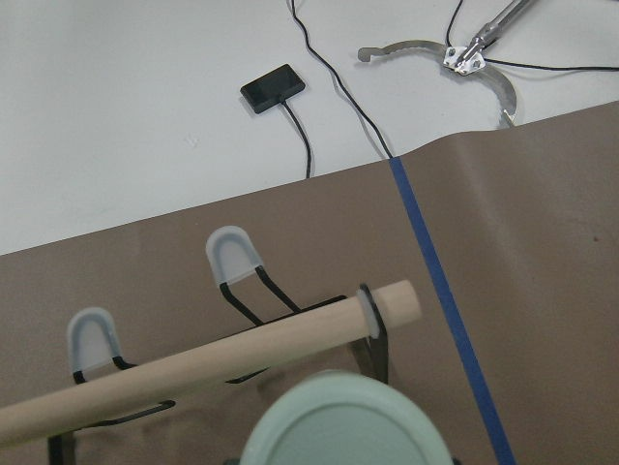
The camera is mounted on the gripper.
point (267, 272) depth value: 35.8 cm.
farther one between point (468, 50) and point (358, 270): Point (468, 50).
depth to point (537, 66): 55.0 cm.
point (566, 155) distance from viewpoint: 36.7 cm.
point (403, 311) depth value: 14.5 cm.
